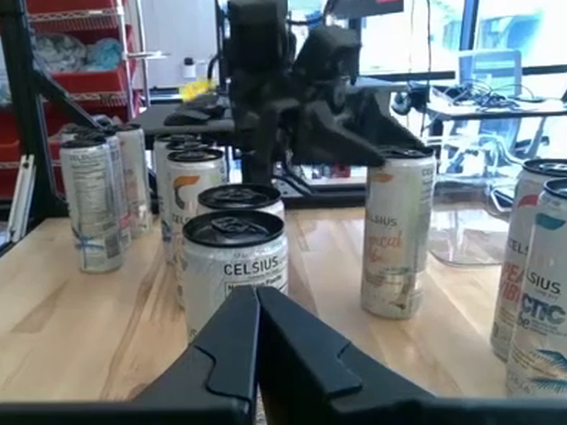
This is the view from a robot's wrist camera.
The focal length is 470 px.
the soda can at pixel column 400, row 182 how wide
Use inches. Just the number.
2.1
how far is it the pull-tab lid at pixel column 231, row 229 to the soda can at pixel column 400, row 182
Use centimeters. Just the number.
21.6
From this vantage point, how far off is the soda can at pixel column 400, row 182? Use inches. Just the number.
15.1
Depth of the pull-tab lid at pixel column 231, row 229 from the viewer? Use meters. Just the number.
0.228
